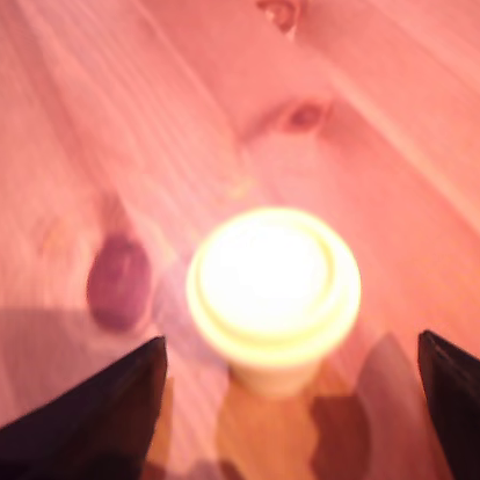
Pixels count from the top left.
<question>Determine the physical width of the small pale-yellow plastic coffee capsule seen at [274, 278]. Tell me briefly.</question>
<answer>I'd estimate 0.035 metres.</answer>
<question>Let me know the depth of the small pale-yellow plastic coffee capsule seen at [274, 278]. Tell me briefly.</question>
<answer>0.106 metres from the camera.</answer>
